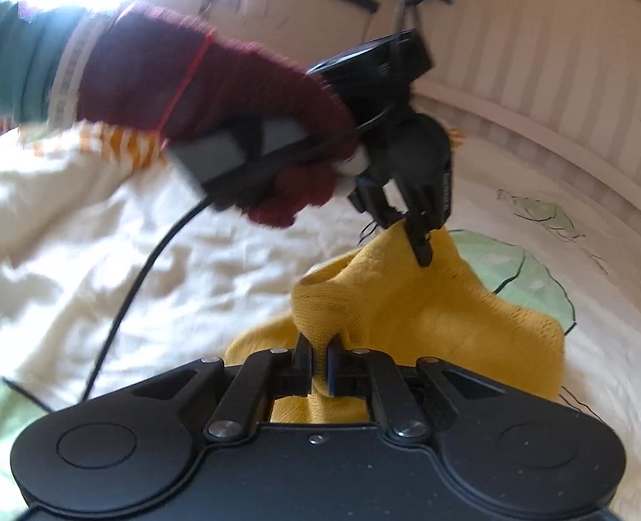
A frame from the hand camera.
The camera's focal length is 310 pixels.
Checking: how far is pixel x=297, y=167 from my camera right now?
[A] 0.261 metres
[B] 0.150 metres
[B]
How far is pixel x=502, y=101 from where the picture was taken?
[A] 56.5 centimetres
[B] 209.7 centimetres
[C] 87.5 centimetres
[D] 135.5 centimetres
[C]
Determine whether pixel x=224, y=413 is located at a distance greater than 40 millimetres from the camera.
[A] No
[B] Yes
[B]
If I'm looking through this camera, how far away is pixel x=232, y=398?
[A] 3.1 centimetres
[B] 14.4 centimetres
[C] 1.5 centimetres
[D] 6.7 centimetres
[D]
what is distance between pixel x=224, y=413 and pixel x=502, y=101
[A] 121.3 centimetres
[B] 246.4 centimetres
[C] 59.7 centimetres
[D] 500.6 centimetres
[A]
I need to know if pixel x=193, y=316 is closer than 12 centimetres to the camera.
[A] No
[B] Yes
[A]
